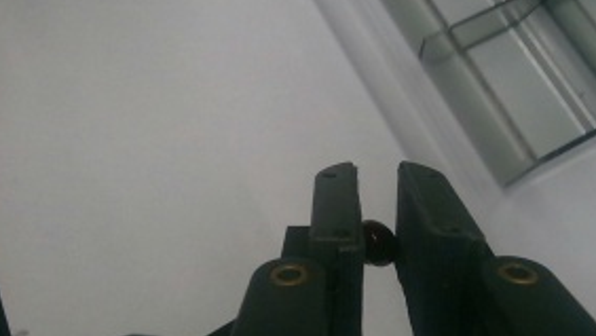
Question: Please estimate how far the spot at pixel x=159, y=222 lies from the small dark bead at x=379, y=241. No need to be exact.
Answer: They're about 11 cm apart.

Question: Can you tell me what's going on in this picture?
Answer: Two dark gripper fingers are closed around a small, round, dark reddish-brown object. Behind them is a plain, pale grey surface, and part of a transparent, straight-edged object shows in the upper right corner.

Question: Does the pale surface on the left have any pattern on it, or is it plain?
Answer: It looks plain, with no clear pattern on it.

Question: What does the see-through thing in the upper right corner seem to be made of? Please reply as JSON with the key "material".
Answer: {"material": "clear plastic or glass"}

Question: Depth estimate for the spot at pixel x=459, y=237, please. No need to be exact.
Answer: Close to 7 cm.

